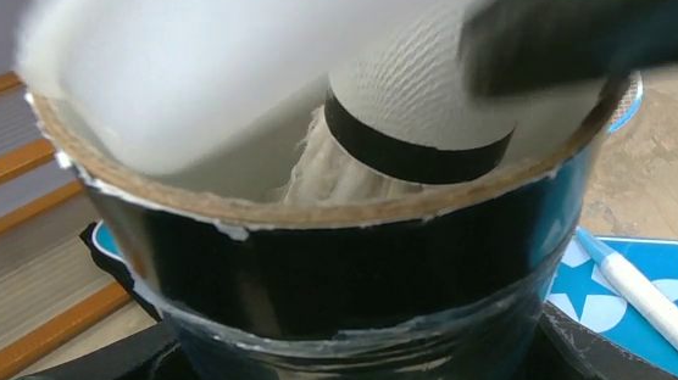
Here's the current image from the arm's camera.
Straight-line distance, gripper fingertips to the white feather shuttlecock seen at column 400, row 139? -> 3.1 in.
